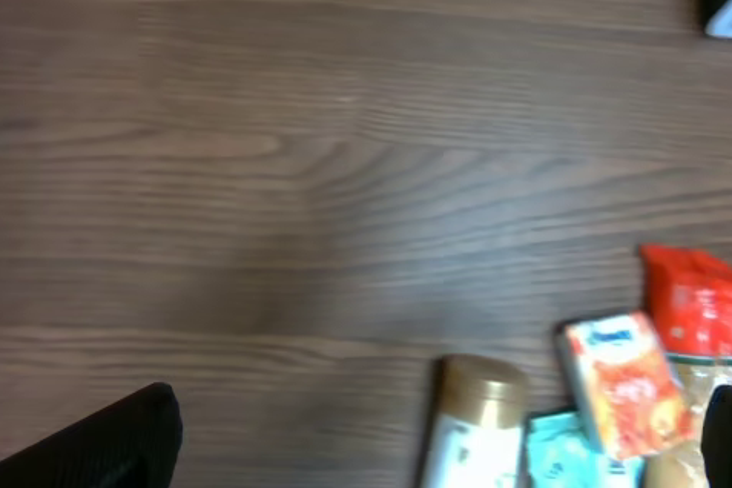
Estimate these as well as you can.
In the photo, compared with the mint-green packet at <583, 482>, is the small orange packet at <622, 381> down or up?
Up.

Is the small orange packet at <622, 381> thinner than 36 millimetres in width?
Nope.

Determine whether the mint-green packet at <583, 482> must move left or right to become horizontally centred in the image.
Left.

